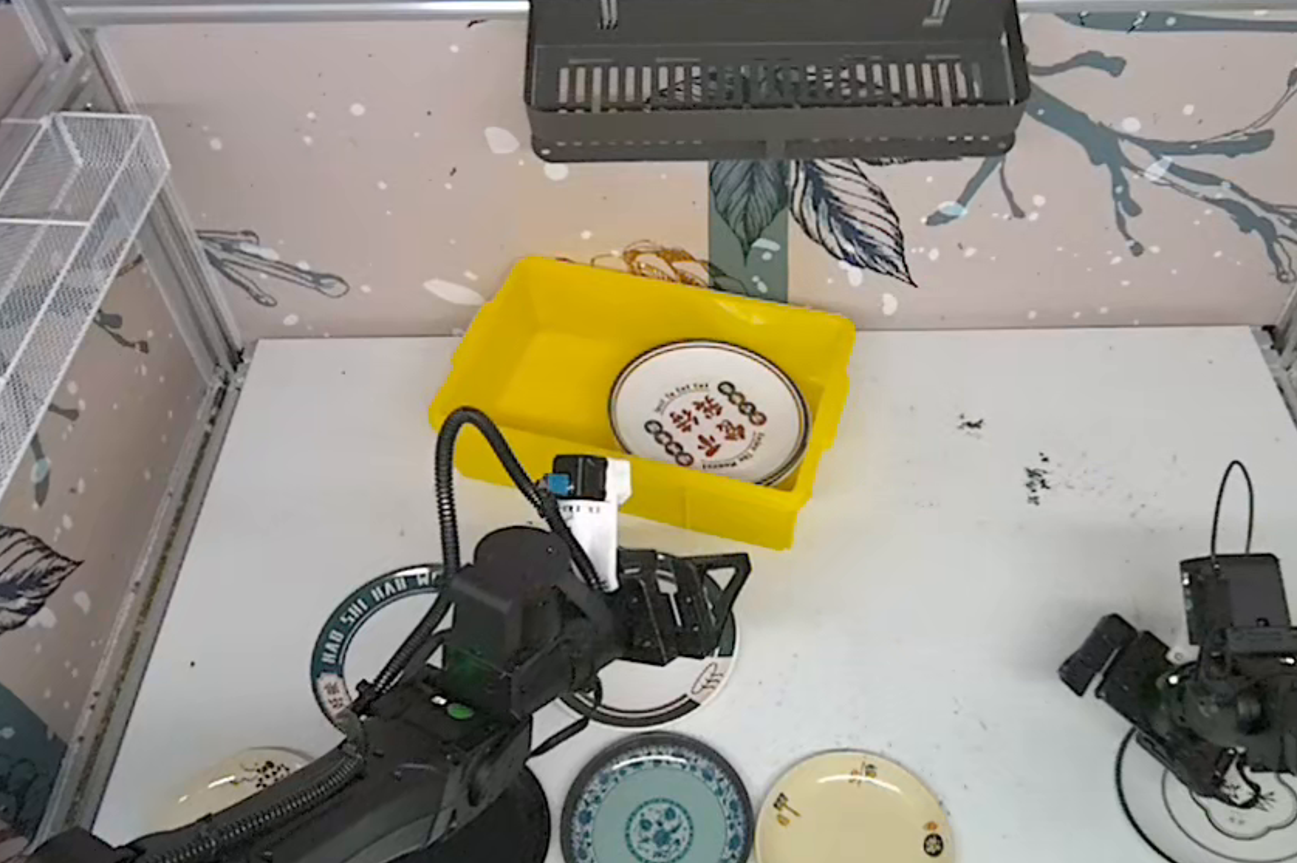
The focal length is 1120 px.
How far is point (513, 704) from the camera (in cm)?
66.8
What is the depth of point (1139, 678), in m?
0.843
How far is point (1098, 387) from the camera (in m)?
1.222
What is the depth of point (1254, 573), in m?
0.744
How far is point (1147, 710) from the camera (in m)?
0.826
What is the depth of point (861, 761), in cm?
91.7
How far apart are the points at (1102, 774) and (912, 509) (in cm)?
30.2
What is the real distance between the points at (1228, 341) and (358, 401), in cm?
96.5
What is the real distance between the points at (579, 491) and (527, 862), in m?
0.313
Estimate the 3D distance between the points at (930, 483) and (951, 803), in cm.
33.1
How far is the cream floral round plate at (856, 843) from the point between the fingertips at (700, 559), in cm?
25.7
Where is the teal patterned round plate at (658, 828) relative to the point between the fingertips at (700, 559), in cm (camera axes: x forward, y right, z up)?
4.6, -3.3, -21.8
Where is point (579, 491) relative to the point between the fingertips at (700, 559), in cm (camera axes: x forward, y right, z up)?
-9.2, -8.0, 5.5
